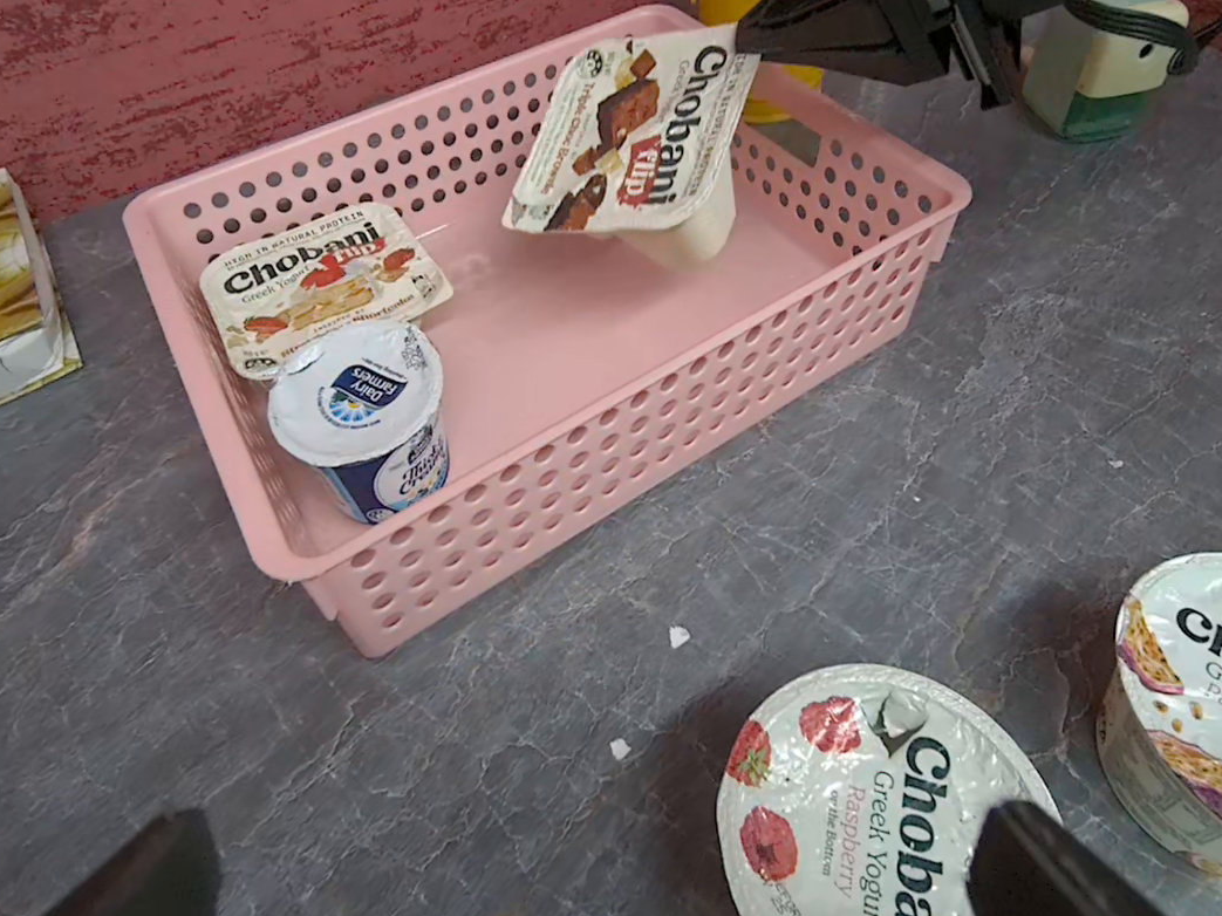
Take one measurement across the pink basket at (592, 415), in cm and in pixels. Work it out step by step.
Real size ≈ 34.4 cm
Edges: (207, 445), (937, 163)
Apparent size = √((937 − 207)² + (445 − 163)²) = 783 px
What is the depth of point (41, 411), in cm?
42.6
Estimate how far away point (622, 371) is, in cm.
41.6
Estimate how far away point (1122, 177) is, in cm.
49.9
